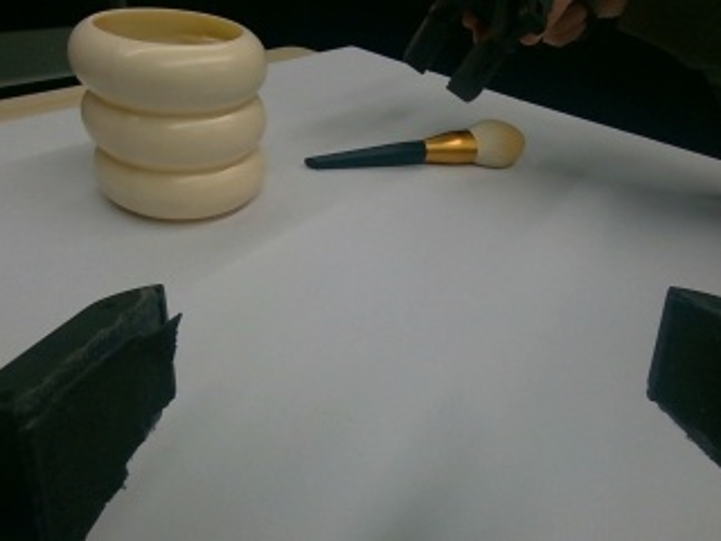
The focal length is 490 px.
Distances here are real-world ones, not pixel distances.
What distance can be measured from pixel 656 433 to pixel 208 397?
7.83 inches

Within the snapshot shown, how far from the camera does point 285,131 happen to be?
418mm

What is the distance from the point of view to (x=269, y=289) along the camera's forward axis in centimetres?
25.9

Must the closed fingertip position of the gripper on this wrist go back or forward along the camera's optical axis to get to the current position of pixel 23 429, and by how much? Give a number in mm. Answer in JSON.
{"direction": "back", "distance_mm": 61}

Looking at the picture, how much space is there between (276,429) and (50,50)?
185.0cm

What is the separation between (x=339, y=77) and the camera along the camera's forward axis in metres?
0.548

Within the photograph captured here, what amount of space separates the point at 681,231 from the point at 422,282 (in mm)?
240

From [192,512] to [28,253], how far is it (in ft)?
0.563

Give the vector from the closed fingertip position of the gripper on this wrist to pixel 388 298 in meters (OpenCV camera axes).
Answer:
(0.004, 0.008, 0.152)

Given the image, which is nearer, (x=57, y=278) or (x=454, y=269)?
(x=57, y=278)

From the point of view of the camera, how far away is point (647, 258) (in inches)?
13.34

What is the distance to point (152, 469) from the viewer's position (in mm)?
174

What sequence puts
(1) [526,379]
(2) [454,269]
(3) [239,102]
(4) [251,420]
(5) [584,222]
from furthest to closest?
(5) [584,222] → (2) [454,269] → (3) [239,102] → (1) [526,379] → (4) [251,420]

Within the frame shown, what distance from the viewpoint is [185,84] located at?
0.803 ft

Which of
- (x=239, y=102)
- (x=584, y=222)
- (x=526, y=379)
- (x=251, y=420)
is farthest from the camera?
(x=584, y=222)

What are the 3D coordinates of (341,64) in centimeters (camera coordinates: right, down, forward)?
(-2.3, -24.9, 59.0)

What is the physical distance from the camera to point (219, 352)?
0.221 m

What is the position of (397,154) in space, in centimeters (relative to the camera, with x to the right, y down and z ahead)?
(3.0, -9.2, 38.9)

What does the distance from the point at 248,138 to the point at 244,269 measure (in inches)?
3.06

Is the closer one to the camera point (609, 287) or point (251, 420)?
point (251, 420)

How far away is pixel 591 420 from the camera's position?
0.220 meters

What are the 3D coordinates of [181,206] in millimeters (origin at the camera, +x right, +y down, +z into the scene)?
(-102, -37, 280)

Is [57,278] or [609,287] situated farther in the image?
[609,287]

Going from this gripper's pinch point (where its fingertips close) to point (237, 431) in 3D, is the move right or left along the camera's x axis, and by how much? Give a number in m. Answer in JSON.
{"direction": "left", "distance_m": 0.059}

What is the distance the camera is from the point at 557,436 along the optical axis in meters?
0.210

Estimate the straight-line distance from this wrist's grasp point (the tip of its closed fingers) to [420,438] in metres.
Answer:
0.107
